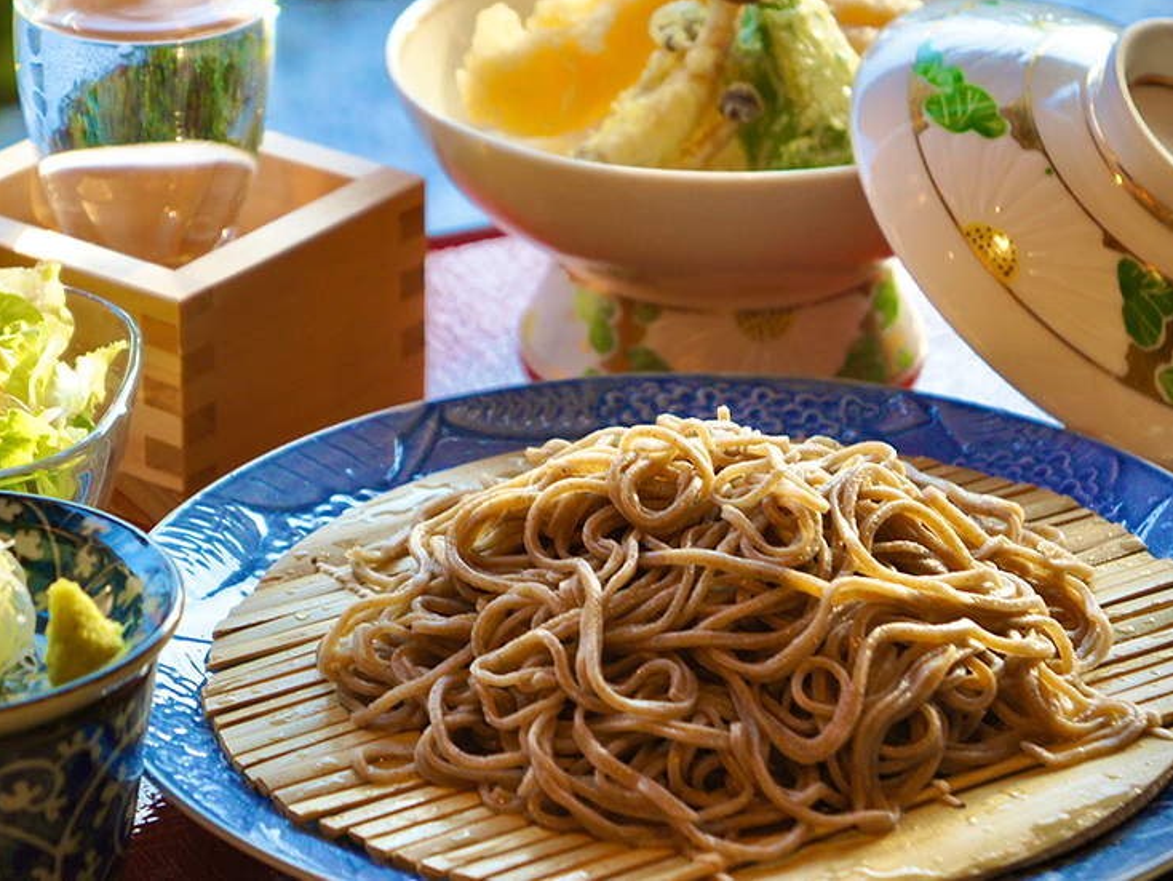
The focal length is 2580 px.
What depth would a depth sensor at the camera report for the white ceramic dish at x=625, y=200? around 58.9 cm
